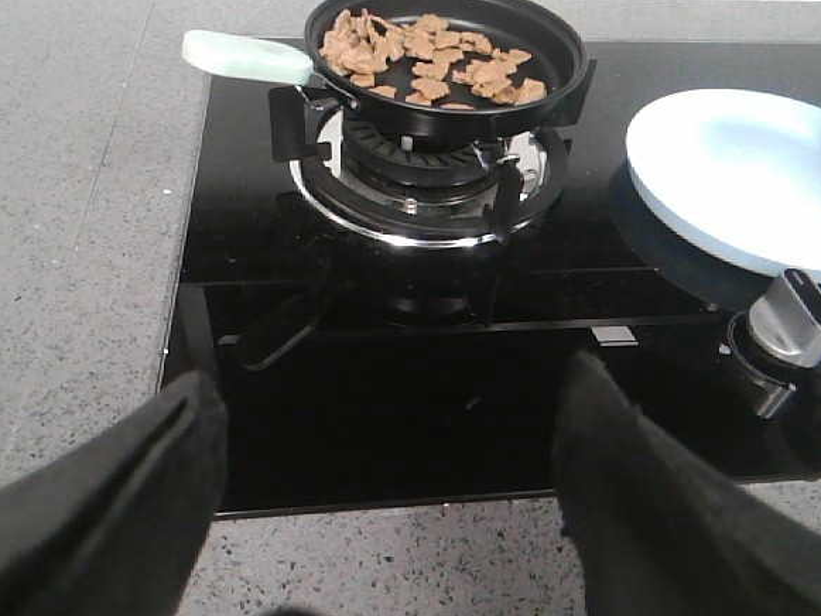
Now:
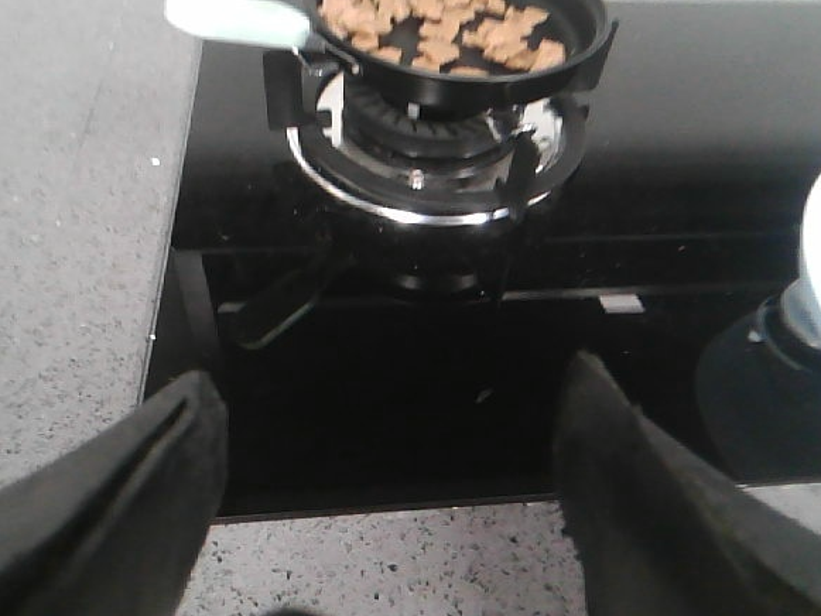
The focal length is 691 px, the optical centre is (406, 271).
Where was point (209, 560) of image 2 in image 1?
[219, 553]
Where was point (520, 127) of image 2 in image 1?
[506, 156]
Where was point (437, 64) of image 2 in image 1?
[429, 99]
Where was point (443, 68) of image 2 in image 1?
[434, 103]
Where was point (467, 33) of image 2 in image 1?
[456, 72]
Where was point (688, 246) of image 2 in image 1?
[663, 267]
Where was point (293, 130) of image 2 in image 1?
[295, 162]
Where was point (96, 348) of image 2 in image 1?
[113, 362]
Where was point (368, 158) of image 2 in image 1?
[365, 187]
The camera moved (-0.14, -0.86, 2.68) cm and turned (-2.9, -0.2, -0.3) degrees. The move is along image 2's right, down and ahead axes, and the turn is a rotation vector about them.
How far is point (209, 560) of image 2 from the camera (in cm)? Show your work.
Match in image 1: (219, 553)
Lens distortion: small
With the camera's turn undone = (219, 553) rotated by (2.9, 0.2, 0.3) degrees = (224, 512)
Shift in y = 512 − 560 = -48 px
Pixels from centre = 512 − 271 = 241 px
Depth = (focal length × move down − pixels from centre × move ahead) / shift = (691 × (-0.86) − 241 × 2.68) / (-48) = (-594.26 − 645.88) / (-48) = -1240.14 / (-48) = 25.8 cm
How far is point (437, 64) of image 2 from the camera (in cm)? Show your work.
Match in image 1: (429, 99)
Lens distortion: small
With the camera's turn undone = (429, 99) rotated by (2.9, 0.2, 0.3) degrees = (433, 61)
Shift in x = 433 − 437 = -4 px, too small to triangulate
Estimated depth ≈ 35.8 cm
